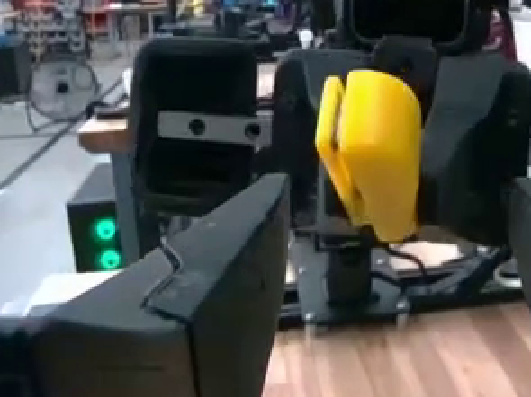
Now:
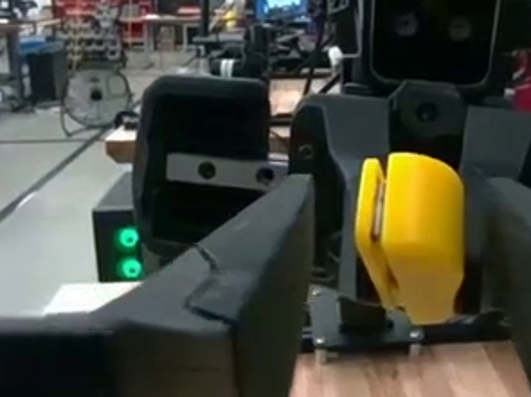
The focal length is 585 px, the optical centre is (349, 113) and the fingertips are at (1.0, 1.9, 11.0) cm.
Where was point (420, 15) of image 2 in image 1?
out of view
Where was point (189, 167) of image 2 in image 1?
[180, 124]
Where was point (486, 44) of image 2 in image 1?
[461, 2]
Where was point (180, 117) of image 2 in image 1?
[170, 77]
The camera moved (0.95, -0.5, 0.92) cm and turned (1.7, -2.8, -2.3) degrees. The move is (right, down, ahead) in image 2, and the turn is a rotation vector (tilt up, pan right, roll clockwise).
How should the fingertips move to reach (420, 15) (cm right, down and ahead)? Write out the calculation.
Match in image 1: out of view, so can't triangulate
Depth: about 20.5 cm
Right of the camera = (x - centre x) * depth / focal length = (420 - 349) * 20.5 / 585 = 2.5 cm
Down from the camera = (y - centre y) * depth / focal length = (15 - 113) * 20.5 / 585 = -3.4 cm
Offset = (right, down, depth) - fingertips = (2.5, -3.4, 20.5) - (1.0, 1.9, 11.0) = (1.5, -5.3, 9.5) cm
If I closed now, would that point be between the fingertips? no
